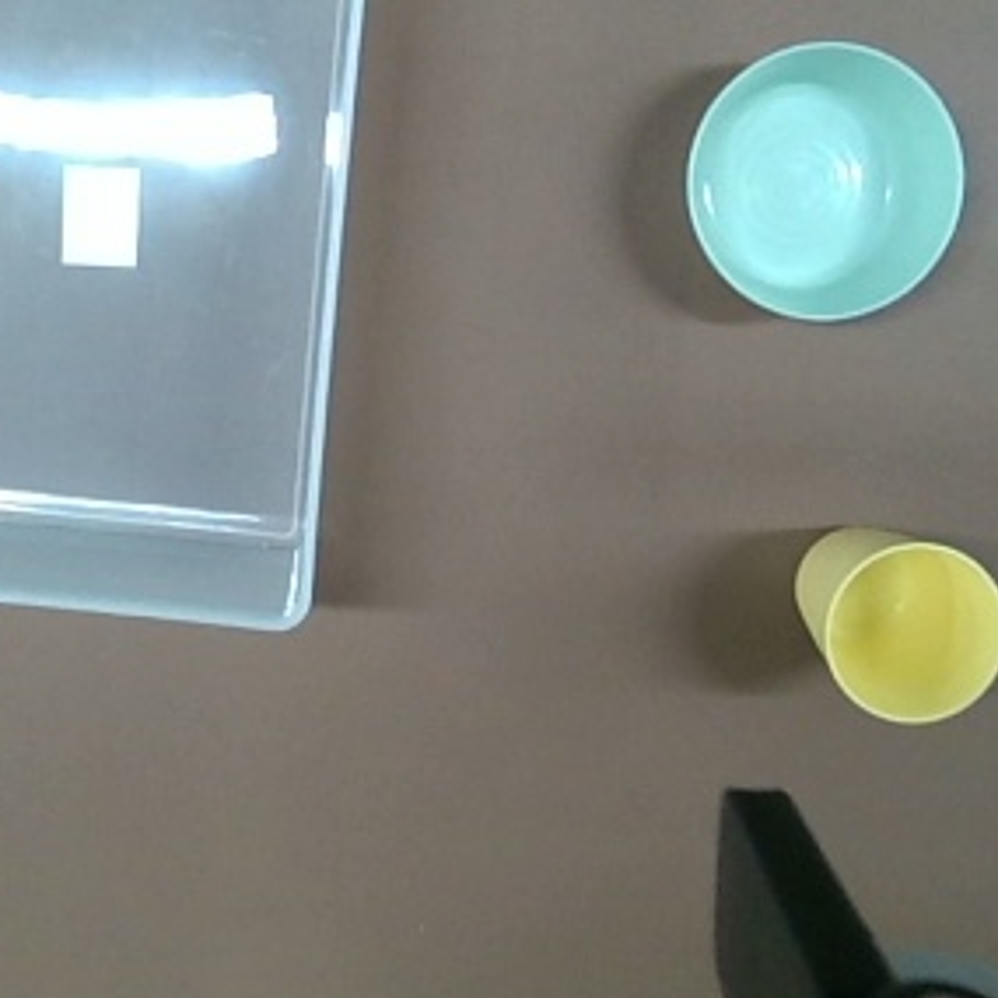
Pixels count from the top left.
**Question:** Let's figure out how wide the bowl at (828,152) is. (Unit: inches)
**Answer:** ~4.7 in

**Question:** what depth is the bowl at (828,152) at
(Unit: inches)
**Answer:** ~24.5 in

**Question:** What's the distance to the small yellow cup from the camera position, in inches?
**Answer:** ~23.7 in

